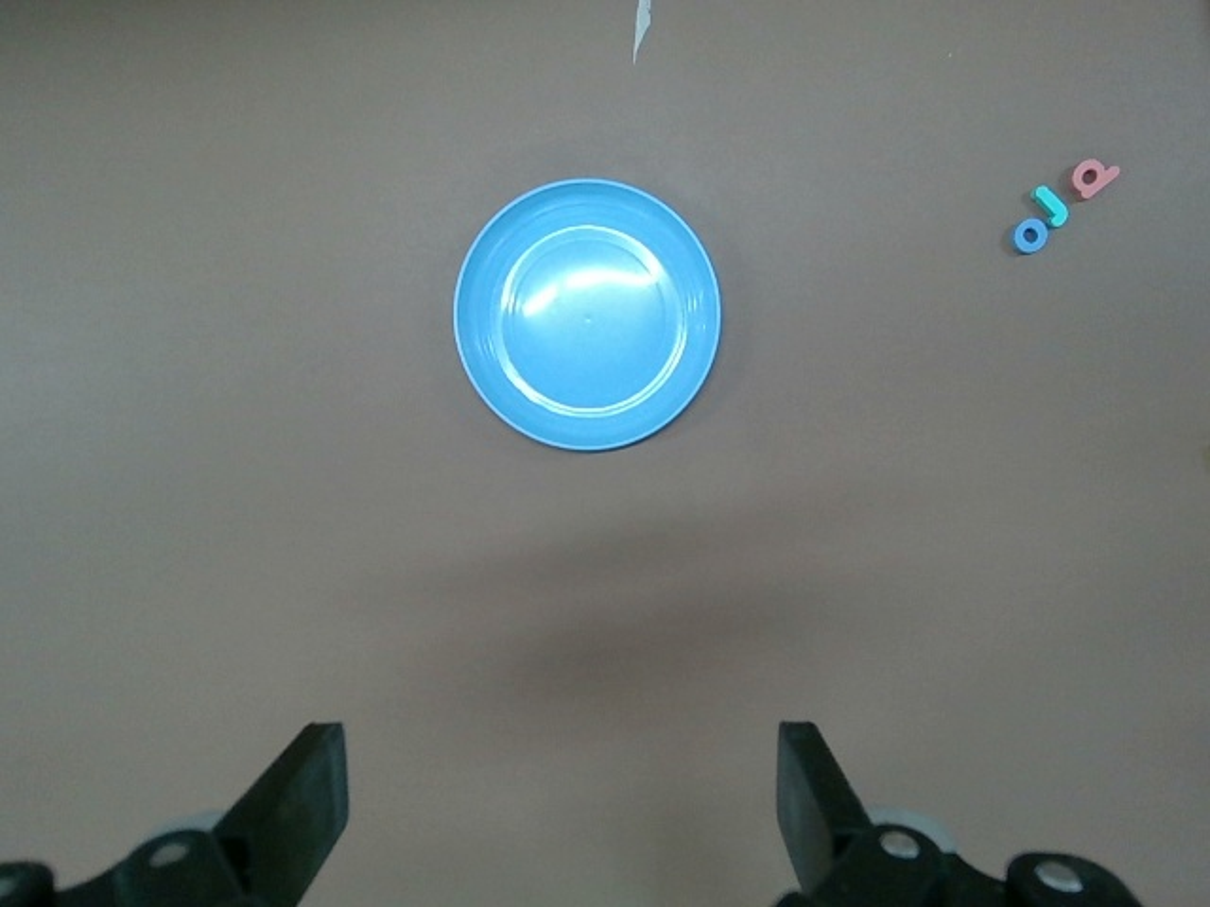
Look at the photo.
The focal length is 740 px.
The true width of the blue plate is 7.7 inches.
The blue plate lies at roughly 21.9 inches from the camera.
